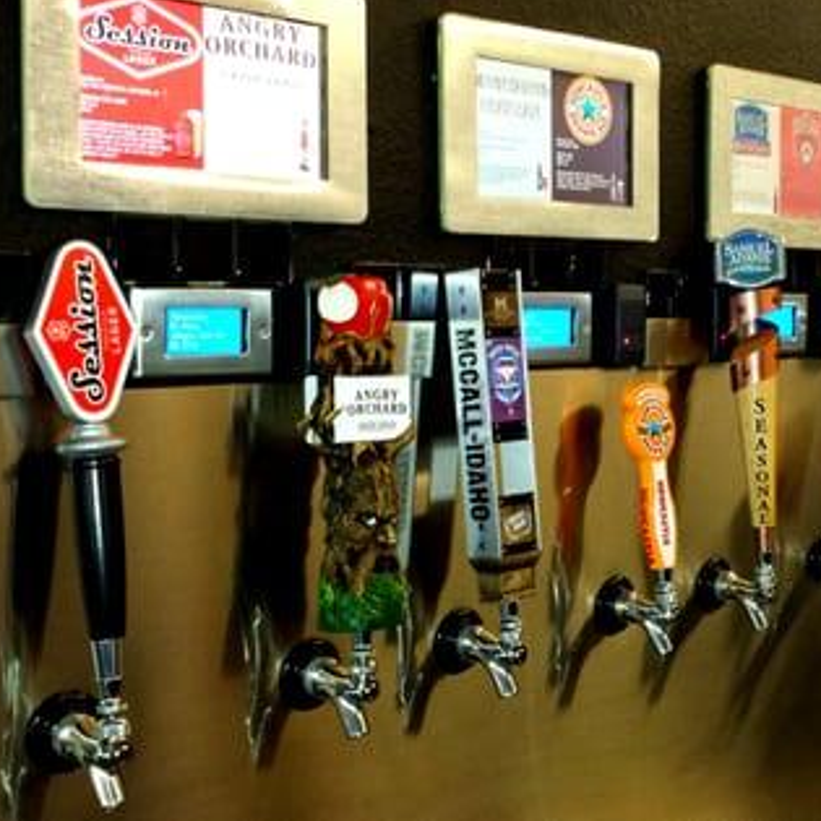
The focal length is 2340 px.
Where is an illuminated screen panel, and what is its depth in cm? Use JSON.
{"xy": [199, 87], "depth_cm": 178.3}
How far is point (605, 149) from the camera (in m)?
2.107
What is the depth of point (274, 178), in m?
1.830
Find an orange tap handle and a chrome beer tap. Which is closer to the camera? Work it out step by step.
Orange tap handle: at (652, 467), depth ≈ 210.3 cm
Chrome beer tap: at (89, 457), depth ≈ 165.0 cm
Depths: 165.0 < 210.3
Closer to the camera: chrome beer tap
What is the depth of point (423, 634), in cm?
196.2
